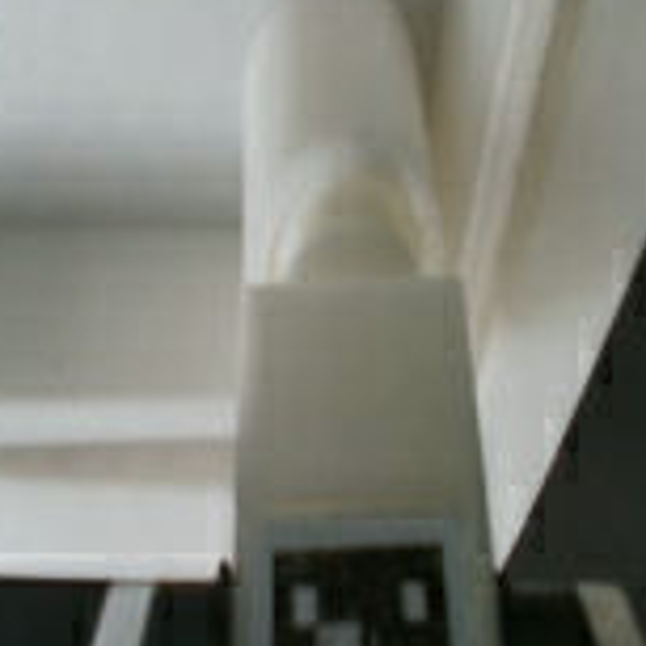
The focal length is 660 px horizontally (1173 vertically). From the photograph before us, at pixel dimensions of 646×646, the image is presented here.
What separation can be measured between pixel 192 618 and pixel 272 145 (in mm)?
42

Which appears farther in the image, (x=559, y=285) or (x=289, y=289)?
(x=559, y=285)

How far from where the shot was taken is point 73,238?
0.14m

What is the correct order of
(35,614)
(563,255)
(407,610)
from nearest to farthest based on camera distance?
(407,610) < (563,255) < (35,614)

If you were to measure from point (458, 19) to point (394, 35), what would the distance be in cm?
1.1

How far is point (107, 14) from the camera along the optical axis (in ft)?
0.39

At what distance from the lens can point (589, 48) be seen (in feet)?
0.32

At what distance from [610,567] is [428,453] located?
17.3 cm

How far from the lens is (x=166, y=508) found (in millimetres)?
141

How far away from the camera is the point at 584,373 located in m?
0.13

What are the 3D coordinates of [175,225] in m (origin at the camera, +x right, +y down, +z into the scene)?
(-0.032, -0.012, 0.142)

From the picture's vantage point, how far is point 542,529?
0.21 meters

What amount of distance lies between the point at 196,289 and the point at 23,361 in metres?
0.03

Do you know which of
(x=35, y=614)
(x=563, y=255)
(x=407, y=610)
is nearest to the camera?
(x=407, y=610)

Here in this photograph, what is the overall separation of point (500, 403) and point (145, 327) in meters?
0.07

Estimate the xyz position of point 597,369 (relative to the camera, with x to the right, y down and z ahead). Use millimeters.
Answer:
(72, 7, 177)

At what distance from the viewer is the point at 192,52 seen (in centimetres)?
12.4

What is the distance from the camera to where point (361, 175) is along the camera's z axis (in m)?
0.09

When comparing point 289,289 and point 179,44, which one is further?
point 179,44

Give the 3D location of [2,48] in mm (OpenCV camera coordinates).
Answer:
(-58, -28, 120)

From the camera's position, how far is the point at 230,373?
13.2 cm

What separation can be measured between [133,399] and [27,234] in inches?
1.27

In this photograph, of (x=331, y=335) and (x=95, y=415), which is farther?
(x=95, y=415)
